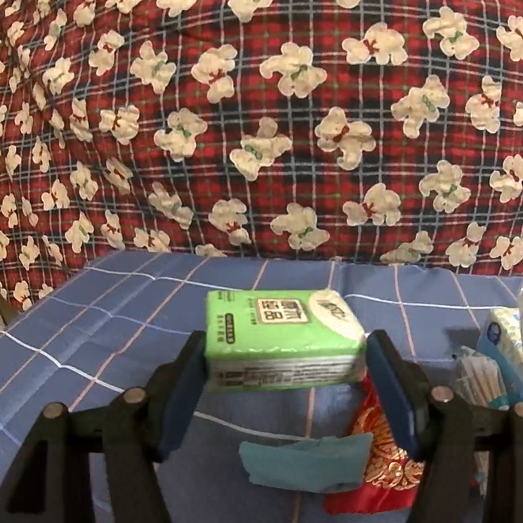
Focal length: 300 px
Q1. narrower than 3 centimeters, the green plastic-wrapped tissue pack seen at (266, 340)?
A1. no

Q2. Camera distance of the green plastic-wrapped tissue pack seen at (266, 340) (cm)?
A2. 11.0 centimeters

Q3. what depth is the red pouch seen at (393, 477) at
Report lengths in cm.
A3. 11.9 centimeters

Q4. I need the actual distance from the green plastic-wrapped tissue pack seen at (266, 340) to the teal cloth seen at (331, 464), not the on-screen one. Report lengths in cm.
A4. 7.7 centimeters

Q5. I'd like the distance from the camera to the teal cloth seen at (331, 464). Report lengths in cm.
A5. 12.2 centimeters

